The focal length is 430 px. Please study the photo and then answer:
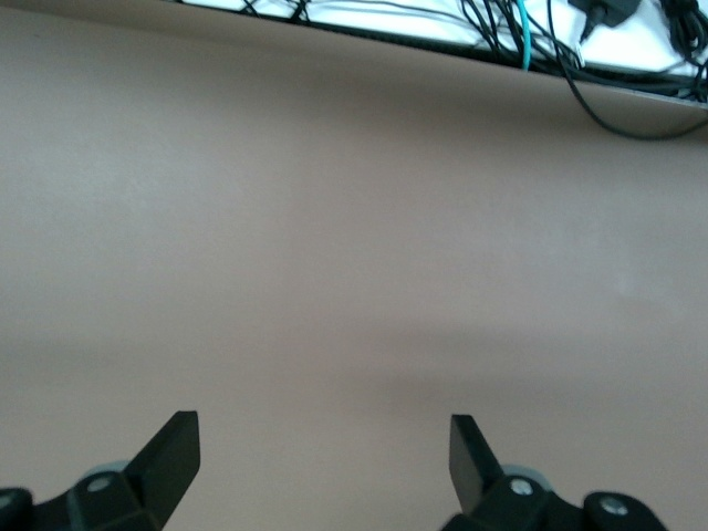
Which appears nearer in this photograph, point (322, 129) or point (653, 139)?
point (322, 129)

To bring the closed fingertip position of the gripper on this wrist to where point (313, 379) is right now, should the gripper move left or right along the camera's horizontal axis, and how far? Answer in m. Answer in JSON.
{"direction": "left", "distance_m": 0.046}

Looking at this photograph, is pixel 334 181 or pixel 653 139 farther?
pixel 653 139

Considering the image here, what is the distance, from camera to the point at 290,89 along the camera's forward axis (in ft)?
1.792

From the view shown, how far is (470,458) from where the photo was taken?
119mm

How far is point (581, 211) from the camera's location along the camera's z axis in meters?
0.594

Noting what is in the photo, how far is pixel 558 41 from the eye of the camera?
57.4 cm

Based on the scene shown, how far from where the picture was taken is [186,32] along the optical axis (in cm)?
53.0

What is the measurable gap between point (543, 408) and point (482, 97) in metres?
0.439

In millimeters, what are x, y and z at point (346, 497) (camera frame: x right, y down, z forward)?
(-14, 313, 578)

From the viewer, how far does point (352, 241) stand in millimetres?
563

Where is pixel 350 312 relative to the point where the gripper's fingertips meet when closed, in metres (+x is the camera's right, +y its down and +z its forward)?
(0.002, 0.000, 0.404)

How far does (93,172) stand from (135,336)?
8.35 inches

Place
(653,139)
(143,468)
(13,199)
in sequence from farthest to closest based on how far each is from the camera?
(653,139) > (13,199) > (143,468)

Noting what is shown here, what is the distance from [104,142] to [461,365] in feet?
1.786

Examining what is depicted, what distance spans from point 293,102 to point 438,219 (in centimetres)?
24.2

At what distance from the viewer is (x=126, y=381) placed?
1.779 ft

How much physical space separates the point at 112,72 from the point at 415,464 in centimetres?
64.1

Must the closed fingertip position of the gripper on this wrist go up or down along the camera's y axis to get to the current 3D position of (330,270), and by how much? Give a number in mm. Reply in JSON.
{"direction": "up", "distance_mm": 55}

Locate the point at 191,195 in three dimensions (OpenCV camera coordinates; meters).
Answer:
(-0.209, -0.091, 0.540)

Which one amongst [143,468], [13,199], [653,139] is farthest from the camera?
[653,139]

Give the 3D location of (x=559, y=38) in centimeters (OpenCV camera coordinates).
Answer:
(27.5, -31.1, 57.6)

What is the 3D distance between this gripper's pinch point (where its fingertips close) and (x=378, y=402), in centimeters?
43.2

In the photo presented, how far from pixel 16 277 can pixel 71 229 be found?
0.290 ft

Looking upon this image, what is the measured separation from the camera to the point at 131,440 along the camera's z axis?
0.546 meters

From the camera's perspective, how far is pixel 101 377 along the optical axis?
539 millimetres

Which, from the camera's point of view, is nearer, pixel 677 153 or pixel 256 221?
pixel 256 221
